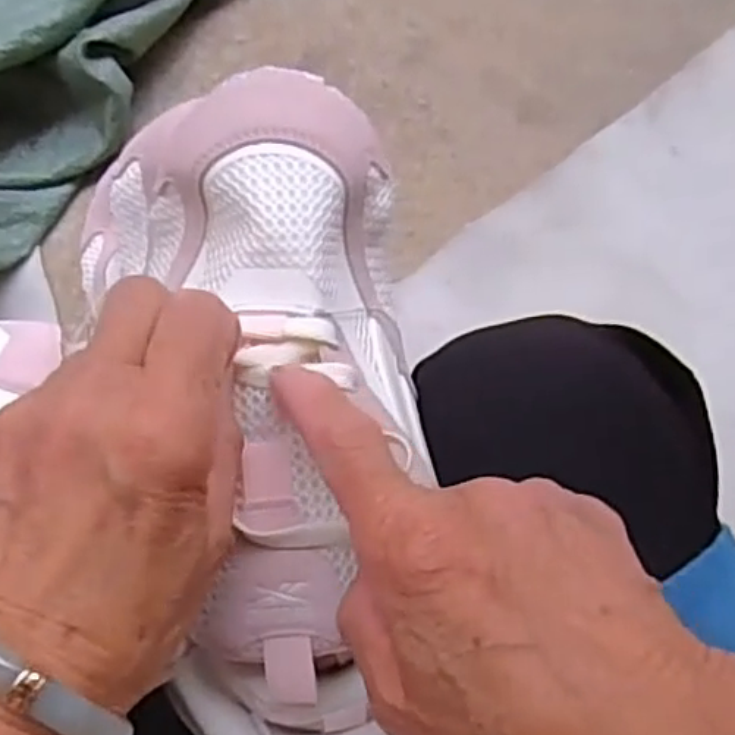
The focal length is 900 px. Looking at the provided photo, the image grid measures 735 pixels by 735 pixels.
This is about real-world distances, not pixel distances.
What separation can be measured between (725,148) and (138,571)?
2.500 ft

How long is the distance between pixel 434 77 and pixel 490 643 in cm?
71.9

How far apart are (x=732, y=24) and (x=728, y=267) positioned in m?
0.24

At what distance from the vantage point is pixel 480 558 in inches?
8.60

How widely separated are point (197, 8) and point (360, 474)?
28.27 inches

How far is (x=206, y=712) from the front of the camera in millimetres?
301

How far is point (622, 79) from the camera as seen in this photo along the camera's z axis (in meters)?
0.85

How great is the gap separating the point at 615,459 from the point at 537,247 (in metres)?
0.49

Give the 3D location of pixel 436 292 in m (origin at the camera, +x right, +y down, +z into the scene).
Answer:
(0.059, -0.065, 0.782)

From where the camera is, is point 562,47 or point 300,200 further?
point 562,47

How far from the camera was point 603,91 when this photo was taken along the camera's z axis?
843 millimetres

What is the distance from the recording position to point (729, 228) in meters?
0.82

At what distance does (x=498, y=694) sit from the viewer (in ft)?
0.68

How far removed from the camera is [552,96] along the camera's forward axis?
84.5 cm

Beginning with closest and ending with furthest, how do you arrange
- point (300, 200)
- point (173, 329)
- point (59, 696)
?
point (59, 696)
point (173, 329)
point (300, 200)

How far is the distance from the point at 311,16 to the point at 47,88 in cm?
25.3

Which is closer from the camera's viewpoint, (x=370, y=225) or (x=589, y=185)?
(x=370, y=225)

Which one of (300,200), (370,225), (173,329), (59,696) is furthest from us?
(370,225)

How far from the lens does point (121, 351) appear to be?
23.2 centimetres

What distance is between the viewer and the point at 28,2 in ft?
2.40

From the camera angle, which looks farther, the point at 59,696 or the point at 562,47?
the point at 562,47

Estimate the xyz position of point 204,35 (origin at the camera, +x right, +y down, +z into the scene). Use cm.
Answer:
(-15.1, -30.7, 83.8)

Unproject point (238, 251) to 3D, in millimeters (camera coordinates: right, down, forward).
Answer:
(-43, -38, 299)
